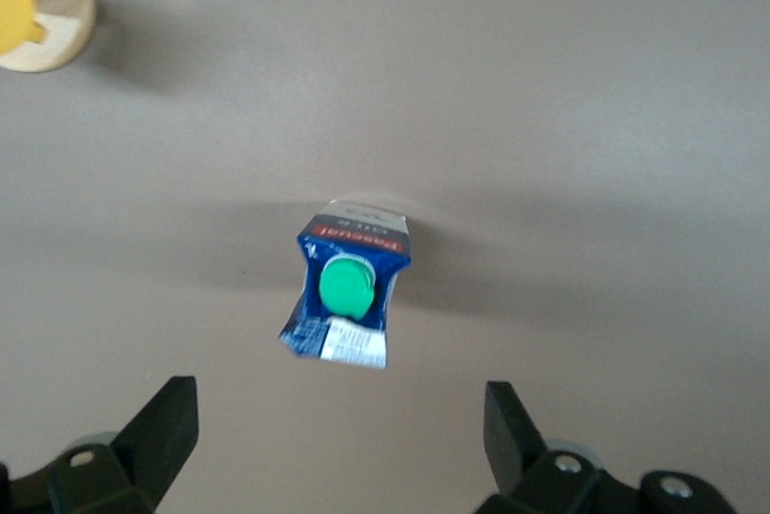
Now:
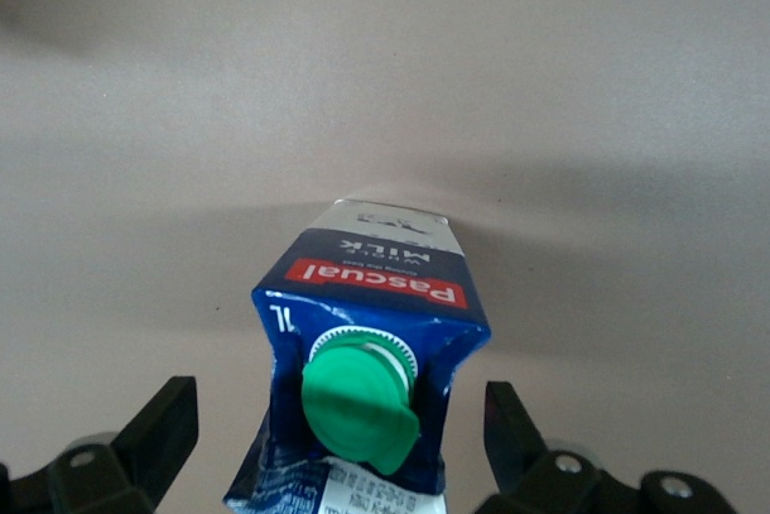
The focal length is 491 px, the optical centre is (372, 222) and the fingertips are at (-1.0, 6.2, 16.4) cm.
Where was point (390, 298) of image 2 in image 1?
[364, 245]
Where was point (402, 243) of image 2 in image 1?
[372, 224]
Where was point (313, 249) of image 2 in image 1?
[324, 222]
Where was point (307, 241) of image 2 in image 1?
[319, 219]
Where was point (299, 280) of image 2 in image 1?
[318, 235]
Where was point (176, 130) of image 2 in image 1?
[223, 147]
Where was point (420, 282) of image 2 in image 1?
[380, 240]
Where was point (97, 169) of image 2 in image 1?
[166, 171]
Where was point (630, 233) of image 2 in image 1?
[528, 233]
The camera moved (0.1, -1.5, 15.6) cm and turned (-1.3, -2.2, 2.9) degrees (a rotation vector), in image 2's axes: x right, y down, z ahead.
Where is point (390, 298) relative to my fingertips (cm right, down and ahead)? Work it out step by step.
In image 1: (364, 245)
Lens distortion: small
With the camera's turn undone = (364, 245) rotated by (1.3, 2.2, -2.9) degrees = (384, 234)
Parallax in y = 234 - 298 = -64 px
Pixels from centre = 234 - 222 = 12 px
Depth = (focal length * move down - pixels from centre * move ahead) / parallax = (491 * (-1.5) - 12 * 15.6) / (-64) = (-736.5 - 187.2) / (-64) = -923.7 / (-64) = 14.4 cm
Right of the camera = (x - centre x) * depth / focal length = (390 - 372) * 14.4 / 491 = 0.5 cm
Down from the camera = (y - centre y) * depth / focal length = (298 - 222) * 14.4 / 491 = 2.2 cm
Offset = (right, down, depth) - fingertips = (0.5, 2.2, 14.4) - (-1.0, 6.2, 16.4) = (1.5, -4.0, -2.0) cm
Would the fingertips close on that exact spot? no
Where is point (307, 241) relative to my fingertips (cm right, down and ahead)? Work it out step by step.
In image 1: (319, 219)
Lens distortion: small
With the camera's turn undone = (319, 219) rotated by (1.3, 2.2, -2.9) degrees = (338, 210)
Parallax in x = 338 - 307 = 31 px
Pixels from centre = 338 - 372 = -34 px
Depth = (focal length * move right - pixels from centre * move ahead) / parallax = (491 * 0.1 - (-34) * 15.6) / 31 = (49.1 - (-530.4)) / 31 = 579.5 / 31 = 18.7 cm
Right of the camera = (x - centre x) * depth / focal length = (307 - 372) * 18.7 / 491 = -2.5 cm
Down from the camera = (y - centre y) * depth / focal length = (241 - 222) * 18.7 / 491 = 0.7 cm
Offset = (right, down, depth) - fingertips = (-2.5, 0.7, 18.7) - (-1.0, 6.2, 16.4) = (-1.5, -5.5, 2.3) cm
Would the fingertips close on that exact spot? no
